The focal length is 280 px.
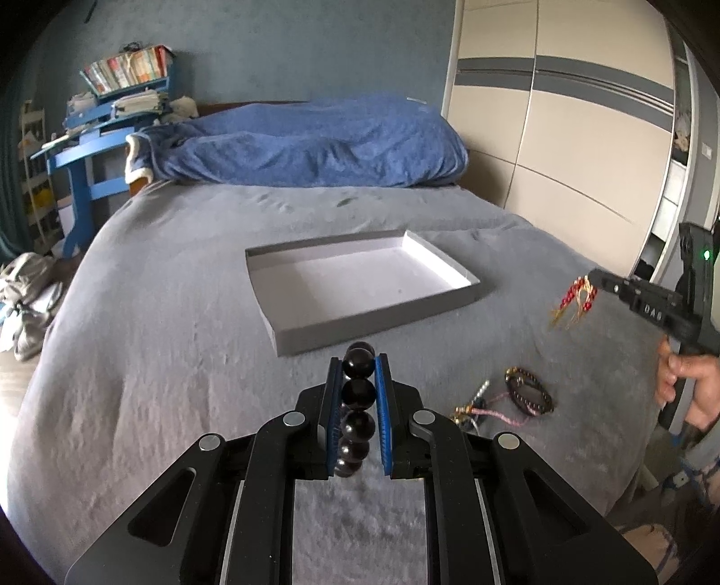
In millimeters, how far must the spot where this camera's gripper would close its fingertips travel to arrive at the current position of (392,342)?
183

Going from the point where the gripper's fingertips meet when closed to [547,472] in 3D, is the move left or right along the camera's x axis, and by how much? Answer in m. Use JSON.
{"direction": "right", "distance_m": 0.046}

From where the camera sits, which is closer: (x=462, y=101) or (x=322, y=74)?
(x=322, y=74)

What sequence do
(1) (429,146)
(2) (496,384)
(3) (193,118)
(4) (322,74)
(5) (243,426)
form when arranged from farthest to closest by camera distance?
(4) (322,74) → (3) (193,118) → (1) (429,146) → (2) (496,384) → (5) (243,426)

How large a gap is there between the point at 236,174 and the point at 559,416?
1.08 m

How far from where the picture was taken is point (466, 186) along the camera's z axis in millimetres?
1789

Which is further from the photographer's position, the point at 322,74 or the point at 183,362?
the point at 322,74

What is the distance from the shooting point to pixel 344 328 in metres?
0.29

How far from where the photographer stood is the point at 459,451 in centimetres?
5.9

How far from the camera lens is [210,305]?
0.32 meters

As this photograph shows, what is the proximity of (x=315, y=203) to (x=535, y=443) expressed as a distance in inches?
27.49

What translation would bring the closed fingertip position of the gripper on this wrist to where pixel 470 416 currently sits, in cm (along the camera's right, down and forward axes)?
(10.0, 7.3, 9.0)

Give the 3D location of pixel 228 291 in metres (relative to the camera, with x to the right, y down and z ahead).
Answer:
(-0.181, -0.008, 0.352)

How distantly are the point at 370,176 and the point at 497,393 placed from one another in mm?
943

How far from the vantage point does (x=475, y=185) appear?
1.70 m

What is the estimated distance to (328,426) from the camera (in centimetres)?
7.3

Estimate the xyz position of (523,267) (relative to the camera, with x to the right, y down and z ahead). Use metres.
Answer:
(0.352, -0.064, 0.524)

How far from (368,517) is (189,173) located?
106.3cm

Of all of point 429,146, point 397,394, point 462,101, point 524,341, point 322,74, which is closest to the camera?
point 397,394

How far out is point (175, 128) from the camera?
0.85 metres

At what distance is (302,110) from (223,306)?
111.1 centimetres

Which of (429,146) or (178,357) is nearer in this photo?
(178,357)

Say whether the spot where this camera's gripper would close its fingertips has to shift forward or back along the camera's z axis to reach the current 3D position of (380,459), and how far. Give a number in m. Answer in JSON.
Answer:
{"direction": "forward", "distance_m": 0.064}

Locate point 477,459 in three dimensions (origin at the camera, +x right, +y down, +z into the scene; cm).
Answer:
(3.1, 4.3, 6.0)

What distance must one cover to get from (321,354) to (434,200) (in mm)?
800

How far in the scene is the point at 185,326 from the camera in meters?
0.28

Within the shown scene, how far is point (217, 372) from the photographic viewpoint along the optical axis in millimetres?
243
